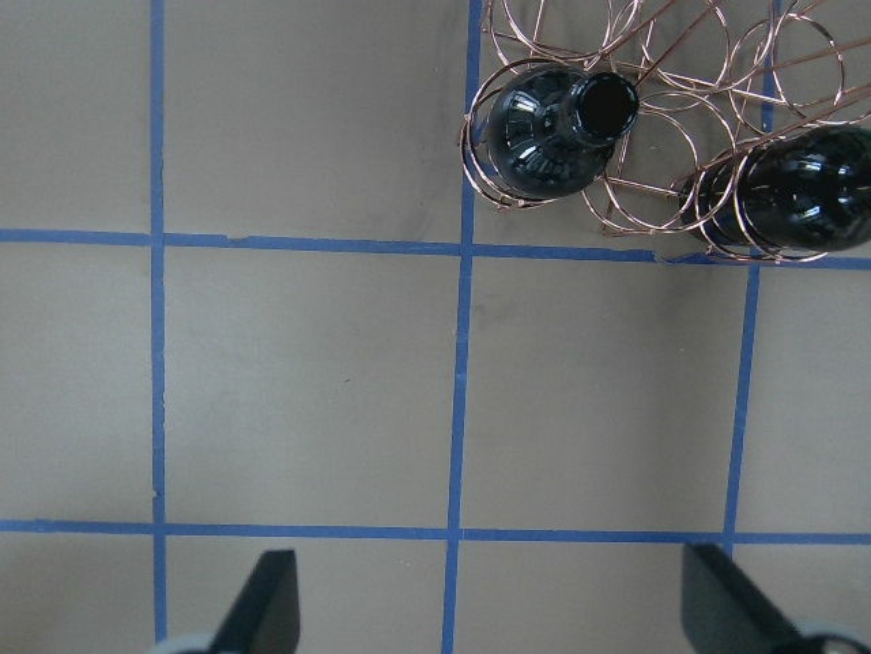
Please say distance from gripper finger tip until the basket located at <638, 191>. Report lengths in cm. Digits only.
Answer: 41.1
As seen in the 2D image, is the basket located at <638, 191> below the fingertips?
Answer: no
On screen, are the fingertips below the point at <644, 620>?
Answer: no
